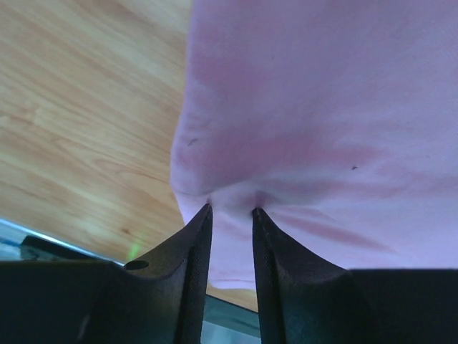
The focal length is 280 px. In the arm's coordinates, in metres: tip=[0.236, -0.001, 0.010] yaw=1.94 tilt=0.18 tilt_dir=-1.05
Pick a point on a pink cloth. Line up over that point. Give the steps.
Pink cloth: pixel (318, 120)
Where the gripper would land: (232, 208)
Offset right in the image ≈ 0.030 m
Offset up in the image ≈ 0.067 m
Image right, in the arm's axes = (cos(yaw), sin(yaw)) = (cos(1.94), sin(1.94)) = (-0.361, 0.933)
Image up, in the arm's axes = (-sin(yaw), cos(yaw)) = (-0.933, -0.361)
Move = offset right · image right + offset up · image up = 0.030 · (-0.361, 0.933) + 0.067 · (-0.933, -0.361) = (-0.073, 0.004) m
New position = tip + move = (0.236, -0.001) + (-0.073, 0.004) = (0.163, 0.003) m
Distance to move = √((-0.073)² + 0.004²) = 0.073 m
Lined up to begin with (within 0.02 m)? 0.073 ≥ 0.02, so no
